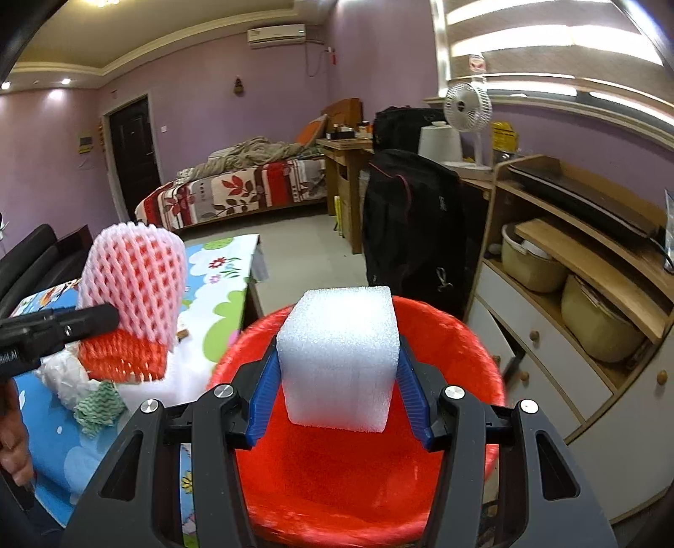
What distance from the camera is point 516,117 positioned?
60.4cm

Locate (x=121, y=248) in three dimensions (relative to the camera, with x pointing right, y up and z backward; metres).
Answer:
(-0.135, 0.018, -0.118)

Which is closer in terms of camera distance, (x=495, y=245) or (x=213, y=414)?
(x=213, y=414)

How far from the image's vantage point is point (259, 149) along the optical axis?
2765mm

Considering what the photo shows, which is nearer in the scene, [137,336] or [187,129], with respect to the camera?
[137,336]

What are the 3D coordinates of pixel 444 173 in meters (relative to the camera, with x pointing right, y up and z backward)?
(0.275, 0.273, -0.601)

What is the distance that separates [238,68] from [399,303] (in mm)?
3959

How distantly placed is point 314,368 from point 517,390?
65.5 cm

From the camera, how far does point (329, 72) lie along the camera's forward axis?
2642 mm

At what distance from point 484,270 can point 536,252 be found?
0.581 ft

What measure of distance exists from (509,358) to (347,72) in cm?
278.4

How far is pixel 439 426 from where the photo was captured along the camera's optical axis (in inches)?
2.50

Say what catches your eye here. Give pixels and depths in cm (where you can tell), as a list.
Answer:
- white foam block [339,354]: 10.1 cm
- black bag [413,227]: 65.3 cm
- bed [236,189]: 207.2 cm
- pink net [135,273]

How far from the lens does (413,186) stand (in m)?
0.608

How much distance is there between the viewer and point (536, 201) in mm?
392

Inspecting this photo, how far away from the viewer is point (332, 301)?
0.434ft

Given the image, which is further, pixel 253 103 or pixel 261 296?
pixel 253 103

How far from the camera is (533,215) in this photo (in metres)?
0.541
